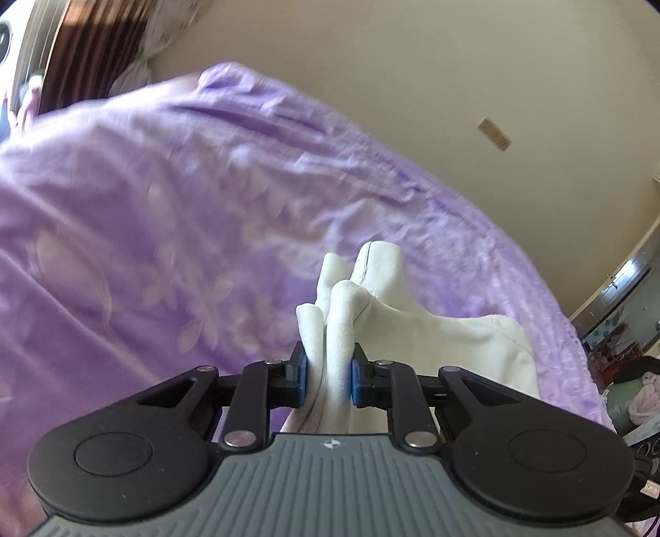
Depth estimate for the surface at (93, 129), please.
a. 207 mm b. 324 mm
a
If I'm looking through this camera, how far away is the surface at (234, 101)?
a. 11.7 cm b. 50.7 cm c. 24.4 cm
b
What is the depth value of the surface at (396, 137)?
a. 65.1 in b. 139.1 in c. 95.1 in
a
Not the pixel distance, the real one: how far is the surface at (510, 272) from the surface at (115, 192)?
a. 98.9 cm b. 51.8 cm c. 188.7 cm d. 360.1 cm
a
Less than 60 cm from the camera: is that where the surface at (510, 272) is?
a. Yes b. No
b
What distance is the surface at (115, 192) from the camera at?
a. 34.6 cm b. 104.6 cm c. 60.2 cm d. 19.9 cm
d
